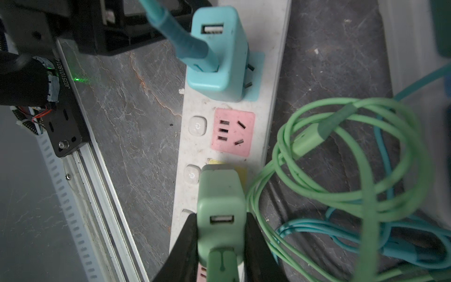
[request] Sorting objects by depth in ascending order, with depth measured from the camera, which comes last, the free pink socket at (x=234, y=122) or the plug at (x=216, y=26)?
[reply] the free pink socket
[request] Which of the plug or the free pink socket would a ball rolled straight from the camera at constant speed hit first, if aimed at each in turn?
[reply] the plug
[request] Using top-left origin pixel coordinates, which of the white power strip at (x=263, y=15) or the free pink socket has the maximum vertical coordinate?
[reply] the free pink socket
